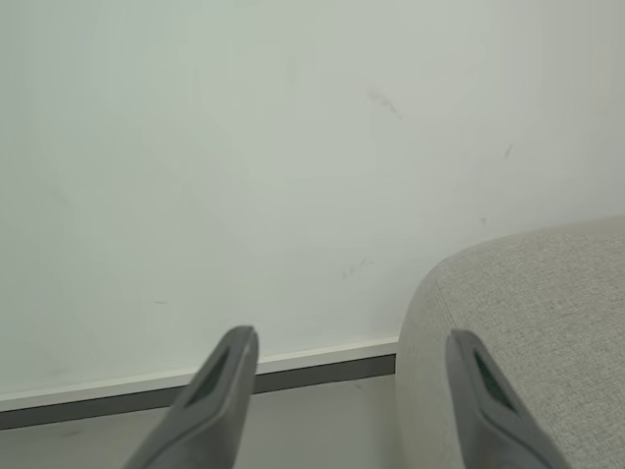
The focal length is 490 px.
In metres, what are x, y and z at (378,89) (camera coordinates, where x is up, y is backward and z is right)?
(0.170, -0.602, 0.080)

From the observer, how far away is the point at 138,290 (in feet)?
2.313

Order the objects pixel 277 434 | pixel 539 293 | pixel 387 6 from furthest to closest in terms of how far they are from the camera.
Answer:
pixel 277 434
pixel 387 6
pixel 539 293

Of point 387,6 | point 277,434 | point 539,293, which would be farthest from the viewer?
point 277,434

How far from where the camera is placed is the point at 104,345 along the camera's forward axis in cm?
74.1

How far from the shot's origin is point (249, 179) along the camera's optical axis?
0.644 metres

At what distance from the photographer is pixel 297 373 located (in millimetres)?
758

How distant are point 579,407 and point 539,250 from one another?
170mm

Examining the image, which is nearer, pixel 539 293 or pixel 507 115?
pixel 539 293

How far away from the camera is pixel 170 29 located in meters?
0.580

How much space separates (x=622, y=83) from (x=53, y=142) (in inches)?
27.46

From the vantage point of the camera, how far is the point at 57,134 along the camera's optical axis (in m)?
0.623

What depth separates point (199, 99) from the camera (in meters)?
0.608

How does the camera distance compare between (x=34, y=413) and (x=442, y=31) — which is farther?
(x=34, y=413)

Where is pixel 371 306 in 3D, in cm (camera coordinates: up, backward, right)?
(-10.8, -71.9, 8.9)

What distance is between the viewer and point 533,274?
35.3 centimetres

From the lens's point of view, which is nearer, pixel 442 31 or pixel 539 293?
pixel 539 293

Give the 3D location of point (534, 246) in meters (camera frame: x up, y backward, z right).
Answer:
(-0.009, -0.393, 0.186)

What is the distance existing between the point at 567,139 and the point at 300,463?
0.564 m

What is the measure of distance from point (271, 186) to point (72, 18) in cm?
27.5

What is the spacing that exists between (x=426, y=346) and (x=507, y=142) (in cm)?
35.9

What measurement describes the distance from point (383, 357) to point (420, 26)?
46.8 centimetres

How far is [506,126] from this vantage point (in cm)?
61.4
